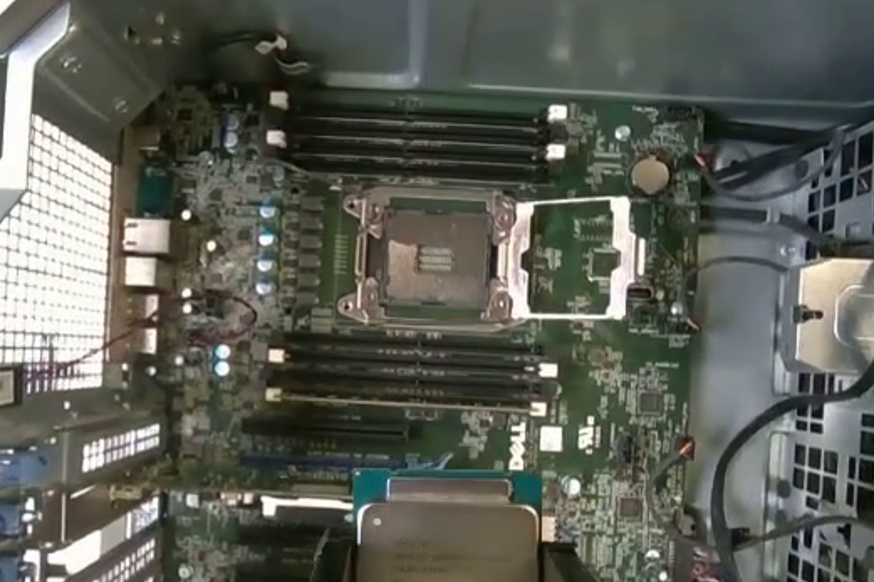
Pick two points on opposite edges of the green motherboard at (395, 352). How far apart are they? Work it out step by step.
Physical size ≈ 28.9 cm
Endpoints: (161, 349), (688, 356)
Size in the image = √((688 - 161)² + (356 - 349)²) = 527 px
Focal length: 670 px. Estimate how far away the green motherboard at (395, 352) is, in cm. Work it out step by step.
Distance = focal length · physical size / size in the image = 670 · 28.9 / 527 = 36.7 cm
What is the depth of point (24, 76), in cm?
23.0
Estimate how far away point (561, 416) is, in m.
0.364
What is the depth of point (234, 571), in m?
0.365
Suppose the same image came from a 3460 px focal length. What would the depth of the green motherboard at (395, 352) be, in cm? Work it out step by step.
Distance = focal length · physical size / size in the image = 3460 · 28.9 / 527 = 189.7 cm
